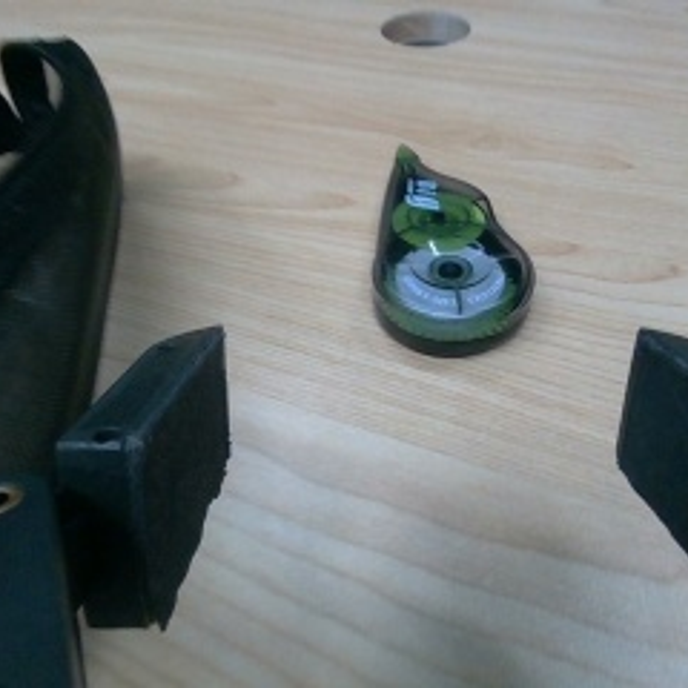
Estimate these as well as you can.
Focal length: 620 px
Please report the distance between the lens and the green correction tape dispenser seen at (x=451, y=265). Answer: 19.0 cm
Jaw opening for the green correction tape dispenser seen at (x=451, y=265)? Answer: 5.0 cm
